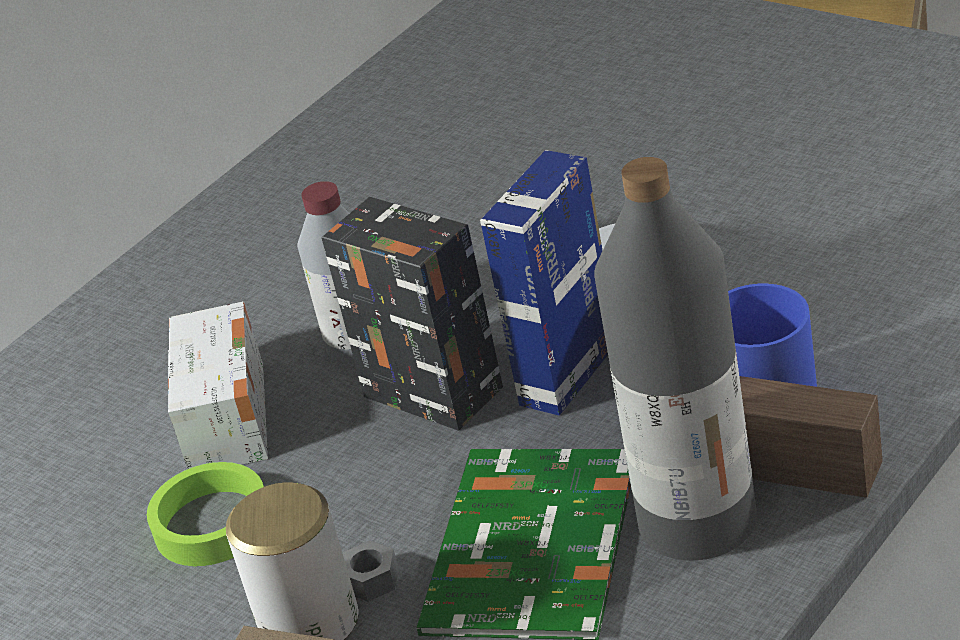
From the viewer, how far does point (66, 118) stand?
148.17 inches

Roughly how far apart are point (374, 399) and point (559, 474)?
0.660 ft

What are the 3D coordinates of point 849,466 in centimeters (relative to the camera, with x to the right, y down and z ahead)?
(26.9, 10.7, 153.4)

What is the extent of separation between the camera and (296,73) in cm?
374.8

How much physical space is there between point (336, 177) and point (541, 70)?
0.816ft

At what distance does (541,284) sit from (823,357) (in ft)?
0.801

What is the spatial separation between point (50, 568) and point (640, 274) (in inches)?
21.89

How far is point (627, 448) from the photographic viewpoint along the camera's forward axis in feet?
4.921

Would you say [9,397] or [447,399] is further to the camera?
[9,397]

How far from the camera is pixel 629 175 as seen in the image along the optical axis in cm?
137.5

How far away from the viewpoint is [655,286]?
1387mm

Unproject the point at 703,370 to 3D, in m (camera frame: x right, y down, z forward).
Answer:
(0.151, 0.034, 1.427)

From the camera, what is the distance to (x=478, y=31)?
7.253 ft

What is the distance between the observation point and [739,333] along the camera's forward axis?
1651 millimetres

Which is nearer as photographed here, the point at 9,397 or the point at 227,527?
the point at 227,527

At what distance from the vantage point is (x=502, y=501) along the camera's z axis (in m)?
1.600

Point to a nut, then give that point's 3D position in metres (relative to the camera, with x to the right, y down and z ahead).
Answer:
(368, 561), at (-0.083, 0.180, 1.574)

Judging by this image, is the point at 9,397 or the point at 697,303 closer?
the point at 697,303

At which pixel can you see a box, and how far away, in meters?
(548,279), 1.624 meters
